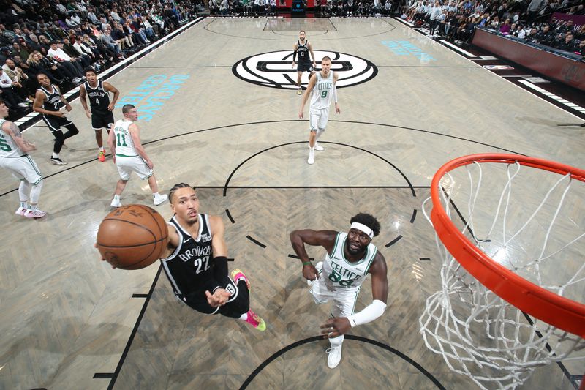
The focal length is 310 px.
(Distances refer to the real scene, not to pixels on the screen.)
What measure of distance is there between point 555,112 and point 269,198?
8.19m

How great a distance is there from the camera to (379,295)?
2.39m

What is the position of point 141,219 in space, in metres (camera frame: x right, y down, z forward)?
(-1.08, 0.18, 2.21)

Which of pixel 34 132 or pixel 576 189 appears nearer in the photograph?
pixel 576 189

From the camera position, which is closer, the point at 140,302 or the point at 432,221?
the point at 432,221

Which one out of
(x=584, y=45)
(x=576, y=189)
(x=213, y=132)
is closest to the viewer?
(x=576, y=189)

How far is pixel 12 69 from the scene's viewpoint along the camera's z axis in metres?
8.16

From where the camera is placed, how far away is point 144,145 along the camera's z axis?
6.52m

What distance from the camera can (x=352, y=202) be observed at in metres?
4.93

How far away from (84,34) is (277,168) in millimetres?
11451

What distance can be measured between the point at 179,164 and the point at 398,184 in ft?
13.4

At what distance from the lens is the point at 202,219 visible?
2529mm

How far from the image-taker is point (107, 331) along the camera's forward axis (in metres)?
3.24

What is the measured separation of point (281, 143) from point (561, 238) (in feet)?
16.1

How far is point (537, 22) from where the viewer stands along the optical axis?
15.2 metres

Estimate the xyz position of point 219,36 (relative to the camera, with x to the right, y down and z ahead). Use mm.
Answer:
(-3666, -7878, 15414)

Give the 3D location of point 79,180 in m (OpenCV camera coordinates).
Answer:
(-3.78, -0.26, 5.48)

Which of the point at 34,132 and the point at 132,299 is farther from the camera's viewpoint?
the point at 34,132

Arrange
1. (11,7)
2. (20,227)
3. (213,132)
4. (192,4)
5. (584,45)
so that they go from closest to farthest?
(20,227)
(213,132)
(584,45)
(11,7)
(192,4)

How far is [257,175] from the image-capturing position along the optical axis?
5578 millimetres

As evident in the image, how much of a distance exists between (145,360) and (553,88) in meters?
12.6

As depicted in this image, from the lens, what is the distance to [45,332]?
324cm

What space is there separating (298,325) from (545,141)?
6945 millimetres
